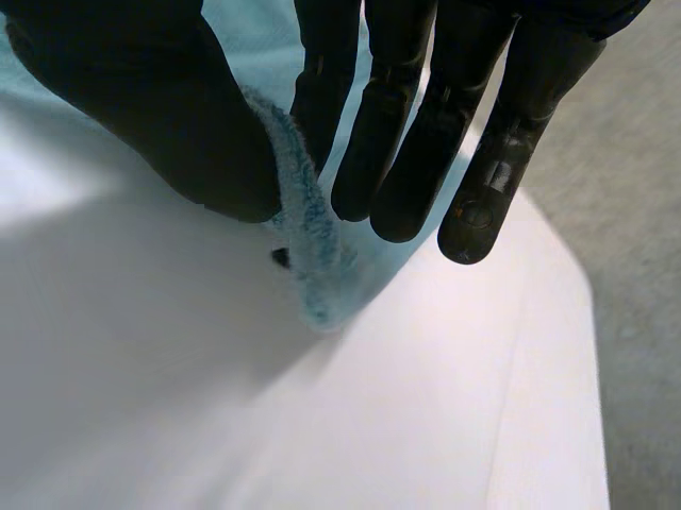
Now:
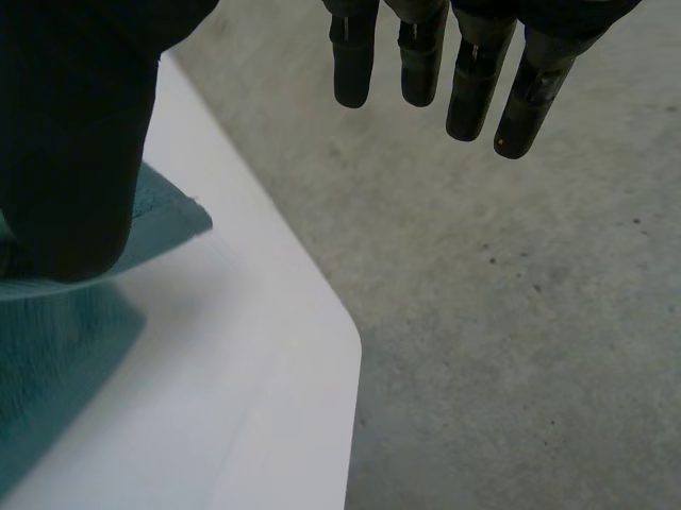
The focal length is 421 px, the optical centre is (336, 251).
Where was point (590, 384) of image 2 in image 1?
out of view
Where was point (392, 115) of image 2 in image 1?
[632, 33]
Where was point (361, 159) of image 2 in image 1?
[590, 90]
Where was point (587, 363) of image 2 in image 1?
out of view
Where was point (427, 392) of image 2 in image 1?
[667, 340]
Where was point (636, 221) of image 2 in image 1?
out of view
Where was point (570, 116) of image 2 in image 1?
out of view
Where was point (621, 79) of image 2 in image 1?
out of view
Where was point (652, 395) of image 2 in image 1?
out of view
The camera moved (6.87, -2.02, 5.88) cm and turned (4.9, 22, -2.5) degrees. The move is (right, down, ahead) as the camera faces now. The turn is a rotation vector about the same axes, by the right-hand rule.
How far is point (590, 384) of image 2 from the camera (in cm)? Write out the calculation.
Match in image 1: out of view, so can't triangulate
Depth ≈ 59.7 cm
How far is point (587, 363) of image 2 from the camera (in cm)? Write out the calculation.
Match in image 1: out of view, so can't triangulate
Depth ≈ 58.6 cm
